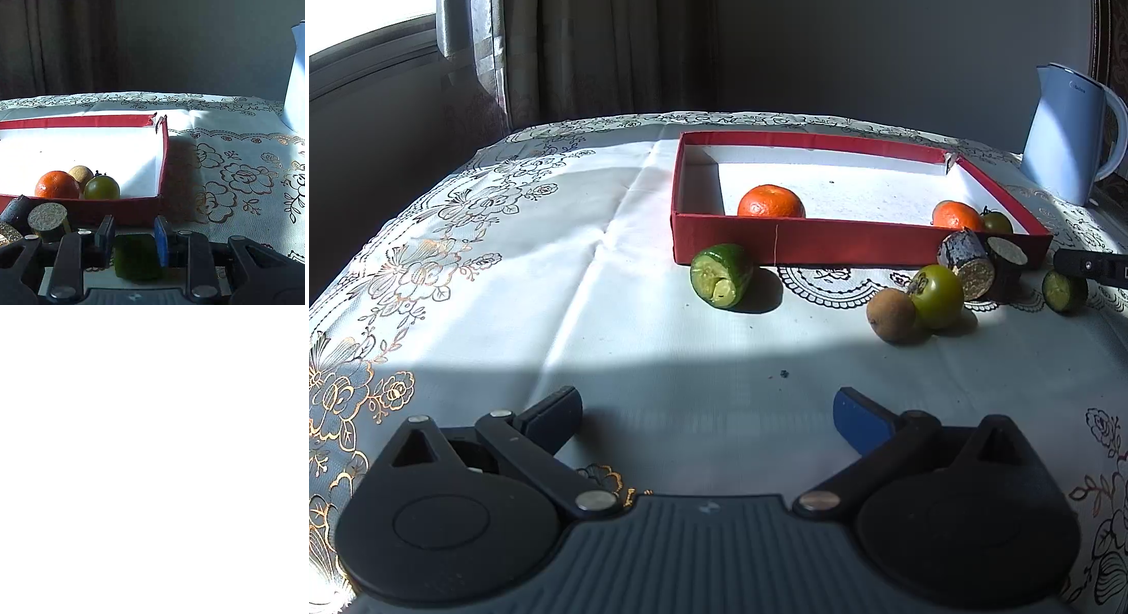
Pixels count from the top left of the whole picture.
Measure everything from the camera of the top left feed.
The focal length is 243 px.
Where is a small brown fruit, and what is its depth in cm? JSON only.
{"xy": [81, 173], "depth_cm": 24.5}
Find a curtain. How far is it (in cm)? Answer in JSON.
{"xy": [33, 23], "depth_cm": 76.1}
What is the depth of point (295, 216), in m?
0.21
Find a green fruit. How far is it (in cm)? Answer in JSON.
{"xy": [102, 187], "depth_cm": 21.6}
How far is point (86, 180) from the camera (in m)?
0.24
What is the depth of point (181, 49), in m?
1.11
